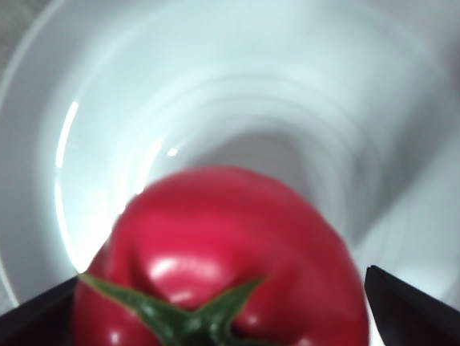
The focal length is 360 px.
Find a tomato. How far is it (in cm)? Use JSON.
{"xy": [221, 240], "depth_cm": 7.4}
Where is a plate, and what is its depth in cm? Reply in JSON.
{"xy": [349, 102], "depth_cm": 11.9}
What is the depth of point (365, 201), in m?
0.126
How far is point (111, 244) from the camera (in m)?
0.083
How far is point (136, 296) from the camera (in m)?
0.072
